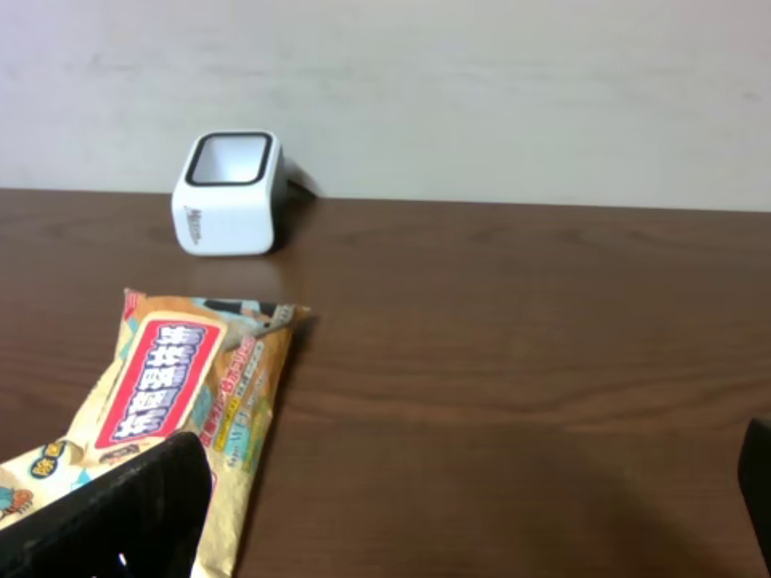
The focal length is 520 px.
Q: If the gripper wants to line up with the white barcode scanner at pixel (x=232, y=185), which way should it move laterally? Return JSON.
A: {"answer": "left"}
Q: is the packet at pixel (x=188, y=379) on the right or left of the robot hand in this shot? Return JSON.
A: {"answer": "left"}
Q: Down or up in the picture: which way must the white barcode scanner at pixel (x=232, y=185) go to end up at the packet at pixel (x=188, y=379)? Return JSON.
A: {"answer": "down"}
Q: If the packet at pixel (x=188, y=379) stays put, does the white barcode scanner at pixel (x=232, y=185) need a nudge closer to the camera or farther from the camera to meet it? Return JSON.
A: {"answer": "closer"}
